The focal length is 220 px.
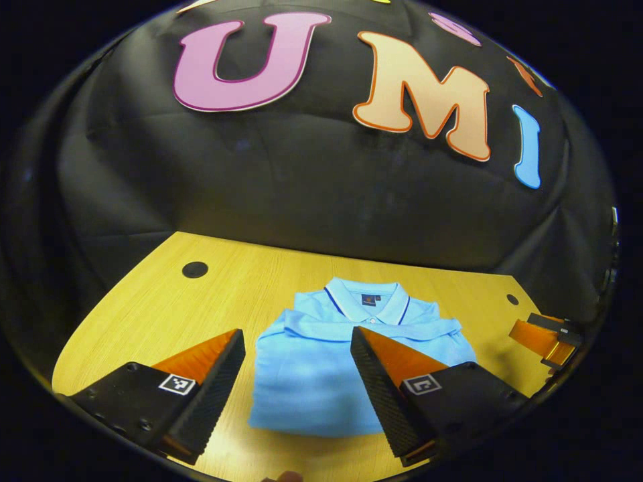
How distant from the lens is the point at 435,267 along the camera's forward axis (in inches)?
19.46

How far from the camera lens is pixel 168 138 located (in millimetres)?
314

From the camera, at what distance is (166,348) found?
192 millimetres

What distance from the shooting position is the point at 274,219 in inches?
16.82

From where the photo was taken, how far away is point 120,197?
34.3 centimetres

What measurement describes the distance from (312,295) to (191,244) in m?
0.30

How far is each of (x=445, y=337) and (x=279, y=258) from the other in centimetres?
36.8

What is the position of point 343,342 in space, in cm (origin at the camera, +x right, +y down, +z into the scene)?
(3.6, 16.8, 28.1)

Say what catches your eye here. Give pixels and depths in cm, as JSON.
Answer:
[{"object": "wooden table", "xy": [153, 314], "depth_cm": 23.1}, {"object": "shirt", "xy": [334, 361], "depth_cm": 24.7}]

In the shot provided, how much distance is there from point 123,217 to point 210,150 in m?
0.31

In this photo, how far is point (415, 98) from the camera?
290 millimetres

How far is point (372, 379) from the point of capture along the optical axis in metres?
0.09

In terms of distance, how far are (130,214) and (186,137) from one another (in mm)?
266

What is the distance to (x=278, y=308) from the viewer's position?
313 millimetres

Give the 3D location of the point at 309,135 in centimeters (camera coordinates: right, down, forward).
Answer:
(-1.7, -21.6, 34.3)

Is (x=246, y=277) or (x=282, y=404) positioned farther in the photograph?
(x=246, y=277)

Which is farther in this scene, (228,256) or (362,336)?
(228,256)

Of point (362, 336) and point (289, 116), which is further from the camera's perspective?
point (289, 116)
